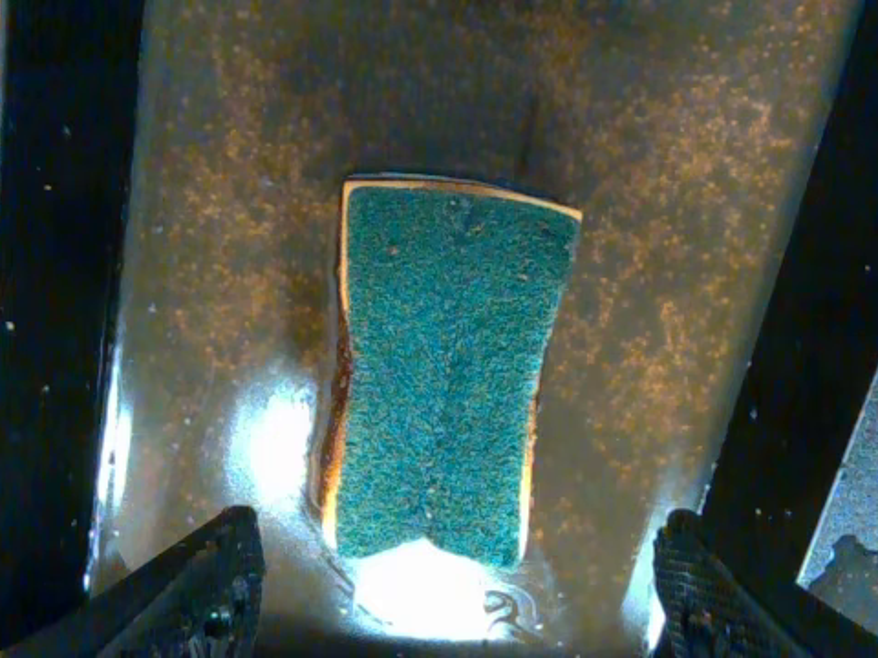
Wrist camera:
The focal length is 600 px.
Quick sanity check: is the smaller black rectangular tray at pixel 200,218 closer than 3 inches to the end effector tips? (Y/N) N
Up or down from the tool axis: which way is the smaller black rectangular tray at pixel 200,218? up
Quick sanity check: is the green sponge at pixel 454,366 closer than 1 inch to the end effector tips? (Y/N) N
